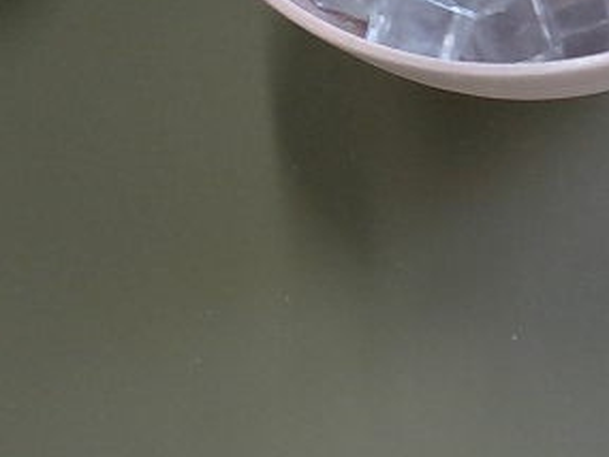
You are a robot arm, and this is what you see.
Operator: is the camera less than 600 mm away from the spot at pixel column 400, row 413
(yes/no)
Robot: Yes
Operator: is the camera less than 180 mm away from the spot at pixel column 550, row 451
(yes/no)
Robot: No
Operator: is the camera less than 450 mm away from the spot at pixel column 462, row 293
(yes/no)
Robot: Yes
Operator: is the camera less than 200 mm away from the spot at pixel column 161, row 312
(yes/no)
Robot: No
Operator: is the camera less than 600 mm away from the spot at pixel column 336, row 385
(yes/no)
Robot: Yes
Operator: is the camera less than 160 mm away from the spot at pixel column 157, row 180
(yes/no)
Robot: No
